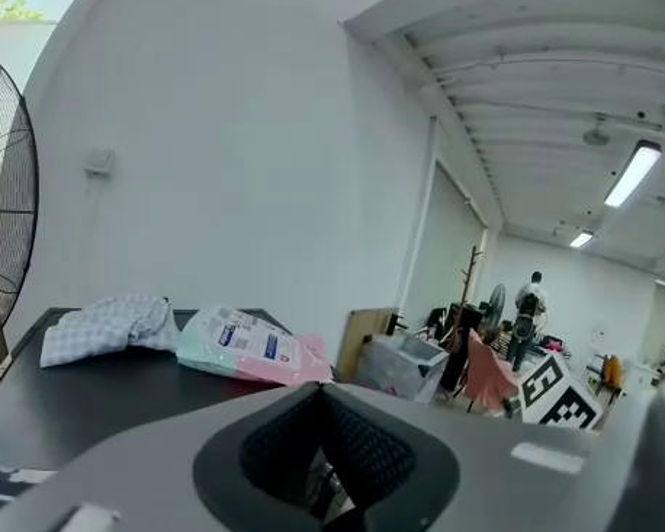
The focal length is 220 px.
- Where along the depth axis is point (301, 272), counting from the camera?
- Approximately 106 cm
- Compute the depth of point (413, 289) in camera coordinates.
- Approximately 237 cm
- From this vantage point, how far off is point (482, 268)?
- Approximately 415 cm
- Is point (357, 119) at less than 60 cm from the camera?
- Nope
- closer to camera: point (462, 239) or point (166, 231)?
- Point (166, 231)
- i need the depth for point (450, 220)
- Approximately 271 cm
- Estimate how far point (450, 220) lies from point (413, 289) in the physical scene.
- Approximately 114 cm
